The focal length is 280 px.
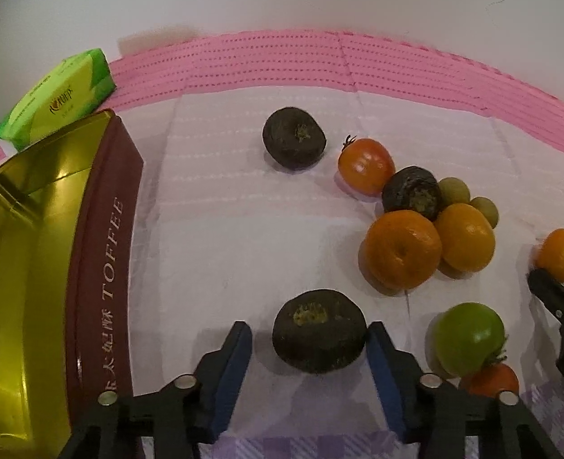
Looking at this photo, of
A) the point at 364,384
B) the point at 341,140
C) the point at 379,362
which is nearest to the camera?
the point at 379,362

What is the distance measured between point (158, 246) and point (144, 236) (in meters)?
0.014

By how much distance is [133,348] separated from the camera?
0.413 feet

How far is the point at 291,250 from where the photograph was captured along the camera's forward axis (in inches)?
5.84

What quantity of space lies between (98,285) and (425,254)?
0.157 m

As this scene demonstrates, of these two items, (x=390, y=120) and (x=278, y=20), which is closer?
(x=390, y=120)

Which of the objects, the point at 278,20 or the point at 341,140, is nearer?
the point at 341,140

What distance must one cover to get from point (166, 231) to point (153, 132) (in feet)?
0.329

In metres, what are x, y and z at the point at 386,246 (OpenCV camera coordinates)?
(0.047, 0.007, 0.119)

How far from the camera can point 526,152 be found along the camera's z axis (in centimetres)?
19.0

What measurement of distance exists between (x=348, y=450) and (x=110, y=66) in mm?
481

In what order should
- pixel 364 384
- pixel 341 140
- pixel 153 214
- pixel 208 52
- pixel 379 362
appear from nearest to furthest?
pixel 379 362 → pixel 364 384 → pixel 153 214 → pixel 341 140 → pixel 208 52

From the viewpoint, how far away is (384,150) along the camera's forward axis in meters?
0.149

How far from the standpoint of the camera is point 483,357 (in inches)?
3.49

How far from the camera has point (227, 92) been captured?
221 mm

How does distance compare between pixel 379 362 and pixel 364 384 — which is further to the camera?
pixel 364 384

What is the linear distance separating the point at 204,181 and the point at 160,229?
4.2cm

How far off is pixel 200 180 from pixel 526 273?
9.17 inches

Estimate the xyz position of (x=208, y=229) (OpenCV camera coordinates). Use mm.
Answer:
(-42, -1, 157)

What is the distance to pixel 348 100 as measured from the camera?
0.692ft

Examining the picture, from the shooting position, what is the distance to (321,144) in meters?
0.167

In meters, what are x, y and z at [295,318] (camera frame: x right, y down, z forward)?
(0.005, 0.036, 0.109)

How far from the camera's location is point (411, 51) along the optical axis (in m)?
0.267
